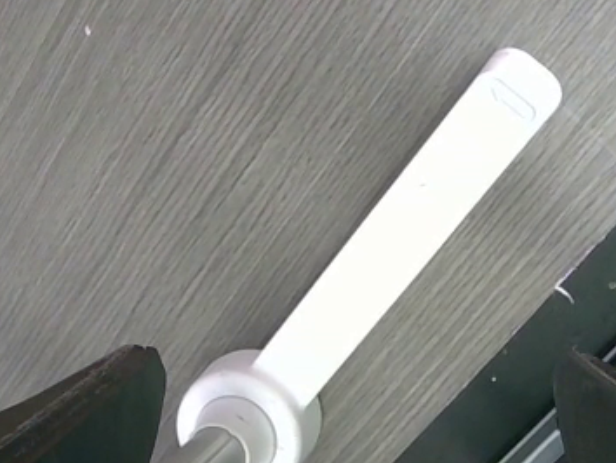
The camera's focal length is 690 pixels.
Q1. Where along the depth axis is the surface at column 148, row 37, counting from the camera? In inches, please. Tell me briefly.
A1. I'd say 11.5 inches.

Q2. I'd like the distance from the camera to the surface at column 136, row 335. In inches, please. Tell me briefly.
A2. Around 12.5 inches.

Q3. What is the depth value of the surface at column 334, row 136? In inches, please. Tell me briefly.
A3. I'd estimate 11.0 inches.

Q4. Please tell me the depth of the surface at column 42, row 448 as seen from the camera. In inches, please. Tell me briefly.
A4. Roughly 3.8 inches.

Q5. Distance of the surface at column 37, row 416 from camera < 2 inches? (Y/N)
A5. N

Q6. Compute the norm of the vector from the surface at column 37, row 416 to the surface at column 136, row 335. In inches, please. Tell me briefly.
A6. approx 8.7 inches

